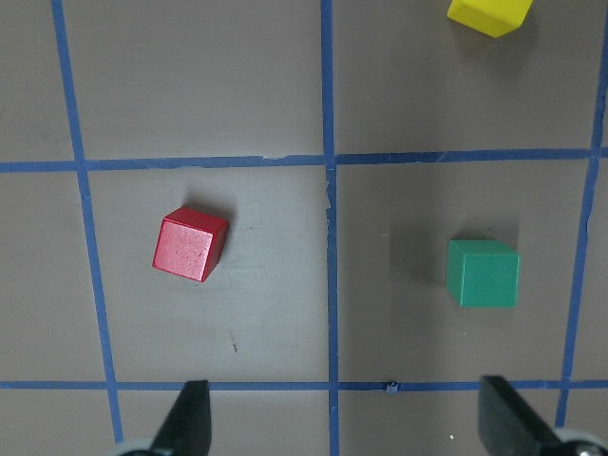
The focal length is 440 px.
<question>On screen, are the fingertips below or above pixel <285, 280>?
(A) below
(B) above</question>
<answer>(A) below</answer>
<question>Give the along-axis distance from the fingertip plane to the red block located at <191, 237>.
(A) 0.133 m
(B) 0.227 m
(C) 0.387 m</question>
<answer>(B) 0.227 m</answer>
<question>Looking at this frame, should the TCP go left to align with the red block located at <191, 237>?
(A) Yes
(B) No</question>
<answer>(A) Yes</answer>
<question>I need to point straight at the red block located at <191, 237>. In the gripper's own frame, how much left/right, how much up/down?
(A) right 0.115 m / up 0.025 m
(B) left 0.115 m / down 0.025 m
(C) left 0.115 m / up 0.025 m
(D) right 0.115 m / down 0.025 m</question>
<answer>(C) left 0.115 m / up 0.025 m</answer>
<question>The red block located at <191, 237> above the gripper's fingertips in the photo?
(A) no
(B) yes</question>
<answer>(B) yes</answer>
